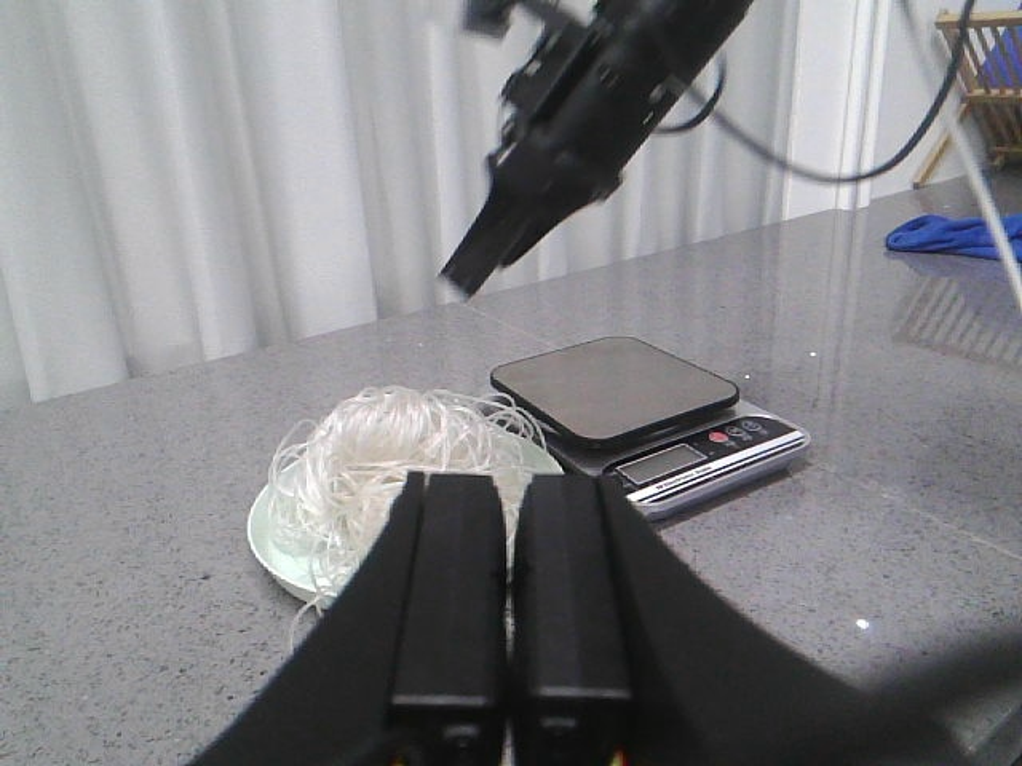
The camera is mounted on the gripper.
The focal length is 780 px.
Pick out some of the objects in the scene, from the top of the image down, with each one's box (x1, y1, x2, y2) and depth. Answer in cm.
1. white curtain: [0, 0, 798, 409], 69.8 cm
2. blue cloth: [886, 214, 1022, 262], 97.9 cm
3. digital kitchen scale: [490, 338, 810, 520], 50.7 cm
4. white string bundle: [268, 386, 545, 602], 41.6 cm
5. pale green plate: [248, 439, 562, 602], 41.6 cm

